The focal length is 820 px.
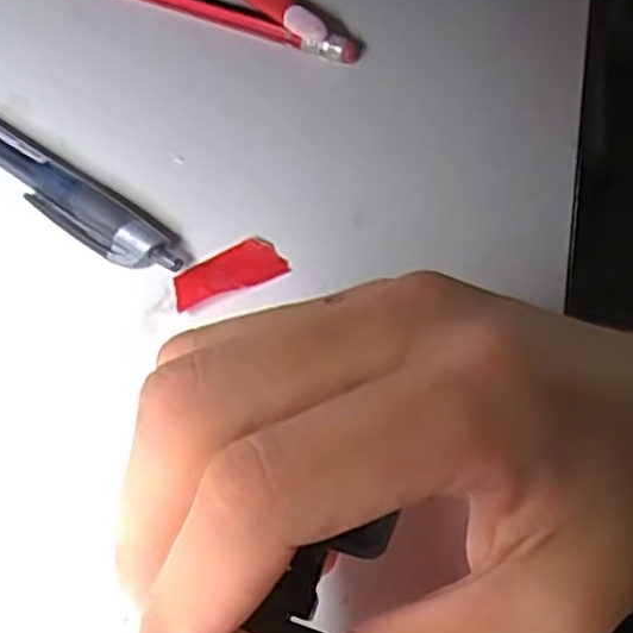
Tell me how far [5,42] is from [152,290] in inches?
4.36

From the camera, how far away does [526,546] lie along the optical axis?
0.147 metres

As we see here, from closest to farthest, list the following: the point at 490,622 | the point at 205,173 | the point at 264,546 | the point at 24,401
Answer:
the point at 264,546 → the point at 490,622 → the point at 24,401 → the point at 205,173

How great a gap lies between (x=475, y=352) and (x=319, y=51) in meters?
0.175

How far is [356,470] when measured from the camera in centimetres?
12.4

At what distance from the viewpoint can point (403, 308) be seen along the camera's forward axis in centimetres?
14.9

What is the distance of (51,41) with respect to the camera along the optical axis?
28.8 centimetres

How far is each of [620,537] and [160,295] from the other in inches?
5.79

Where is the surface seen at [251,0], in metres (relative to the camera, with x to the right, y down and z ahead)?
(-0.021, -0.103, 0.281)

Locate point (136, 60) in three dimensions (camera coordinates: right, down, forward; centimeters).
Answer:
(-5.9, -8.4, 28.2)

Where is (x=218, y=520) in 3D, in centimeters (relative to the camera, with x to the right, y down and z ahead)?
(-1.5, 3.1, 12.2)

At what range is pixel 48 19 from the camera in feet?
0.958

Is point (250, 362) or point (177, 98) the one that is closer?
point (250, 362)

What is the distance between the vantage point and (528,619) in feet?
0.483

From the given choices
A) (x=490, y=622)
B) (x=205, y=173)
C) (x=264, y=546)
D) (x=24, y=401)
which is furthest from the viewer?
(x=205, y=173)

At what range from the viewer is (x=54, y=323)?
0.242m

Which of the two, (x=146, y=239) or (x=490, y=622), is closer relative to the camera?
(x=490, y=622)

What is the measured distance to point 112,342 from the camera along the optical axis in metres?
0.241

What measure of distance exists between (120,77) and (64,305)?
0.271 feet

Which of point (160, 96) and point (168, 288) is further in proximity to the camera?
point (160, 96)

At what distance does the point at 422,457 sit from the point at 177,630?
0.154 feet

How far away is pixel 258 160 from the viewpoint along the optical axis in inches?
10.27

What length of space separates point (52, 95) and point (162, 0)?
49 mm
